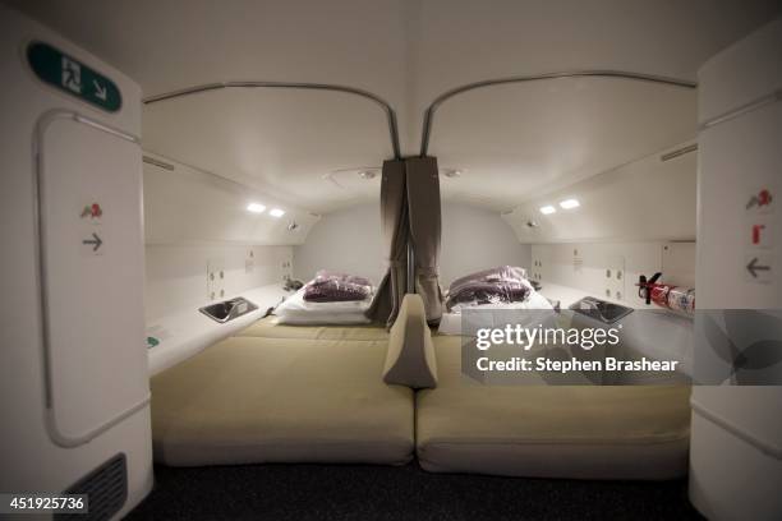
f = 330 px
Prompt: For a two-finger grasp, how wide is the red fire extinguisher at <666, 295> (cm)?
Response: 9.5

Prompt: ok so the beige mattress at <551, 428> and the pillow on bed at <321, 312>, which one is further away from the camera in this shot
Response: pillow on bed

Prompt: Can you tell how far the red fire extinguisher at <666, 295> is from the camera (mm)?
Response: 1349

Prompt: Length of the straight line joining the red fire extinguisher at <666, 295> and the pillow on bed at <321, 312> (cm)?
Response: 157.4

